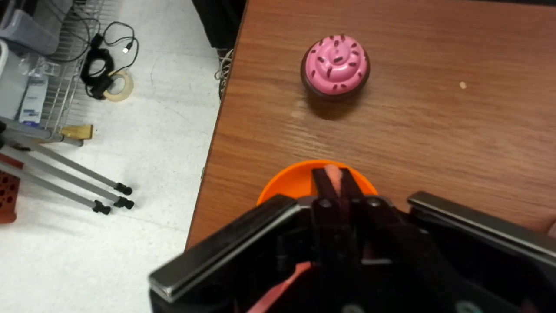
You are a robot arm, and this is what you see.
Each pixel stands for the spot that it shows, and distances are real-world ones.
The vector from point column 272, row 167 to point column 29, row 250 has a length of 125 centimeters.
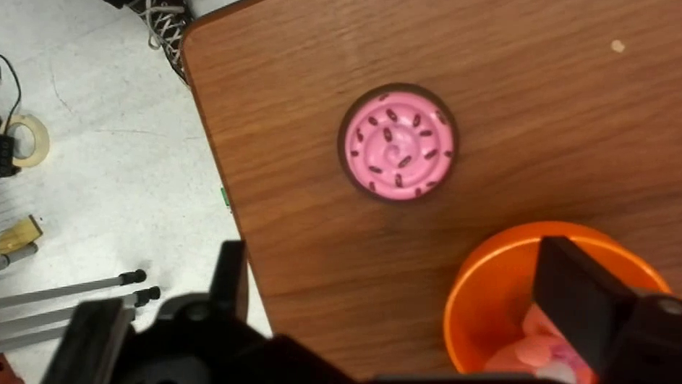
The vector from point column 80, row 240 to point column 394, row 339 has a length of 106 centimeters.
